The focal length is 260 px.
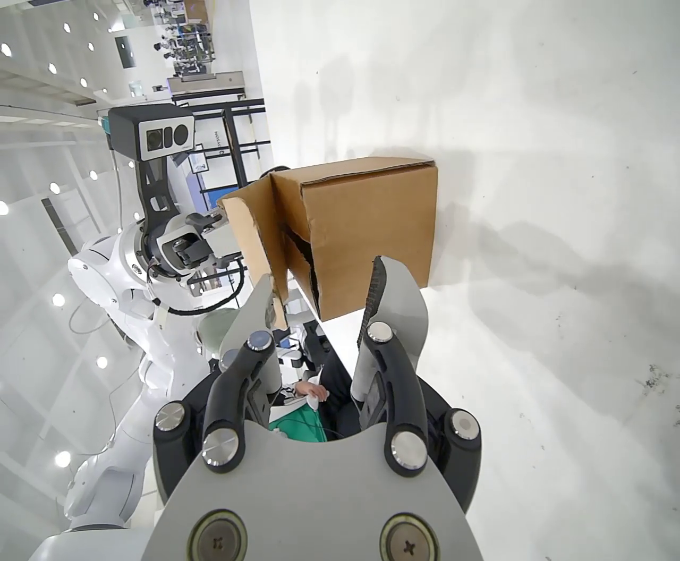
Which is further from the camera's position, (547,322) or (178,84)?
(178,84)

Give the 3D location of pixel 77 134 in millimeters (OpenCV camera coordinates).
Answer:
(-4378, -2473, 4259)

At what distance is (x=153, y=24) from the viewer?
13.058 ft

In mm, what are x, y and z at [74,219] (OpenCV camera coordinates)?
(-4251, -912, 4167)

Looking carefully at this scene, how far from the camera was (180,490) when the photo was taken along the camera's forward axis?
51 millimetres

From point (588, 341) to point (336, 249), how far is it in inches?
4.50

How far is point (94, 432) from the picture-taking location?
3820 millimetres

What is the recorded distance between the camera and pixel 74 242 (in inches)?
162.41

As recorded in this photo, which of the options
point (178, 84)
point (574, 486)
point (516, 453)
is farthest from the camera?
point (178, 84)

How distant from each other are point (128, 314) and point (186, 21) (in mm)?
5913

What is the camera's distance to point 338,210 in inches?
4.97

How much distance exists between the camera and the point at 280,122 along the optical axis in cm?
41.9

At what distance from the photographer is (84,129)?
4337 mm

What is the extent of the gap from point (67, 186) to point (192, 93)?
290.5cm

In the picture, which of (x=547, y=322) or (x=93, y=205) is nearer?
(x=547, y=322)

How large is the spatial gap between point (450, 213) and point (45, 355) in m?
5.288

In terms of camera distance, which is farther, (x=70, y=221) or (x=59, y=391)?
(x=70, y=221)

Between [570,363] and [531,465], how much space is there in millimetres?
75

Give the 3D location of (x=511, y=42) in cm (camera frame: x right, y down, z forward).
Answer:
(7.1, -8.7, 8.5)

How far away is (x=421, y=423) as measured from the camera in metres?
0.061

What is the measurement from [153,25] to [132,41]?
0.461 m

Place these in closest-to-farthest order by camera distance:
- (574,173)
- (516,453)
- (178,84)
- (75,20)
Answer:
(574,173) → (516,453) → (178,84) → (75,20)

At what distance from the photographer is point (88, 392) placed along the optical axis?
3910 mm
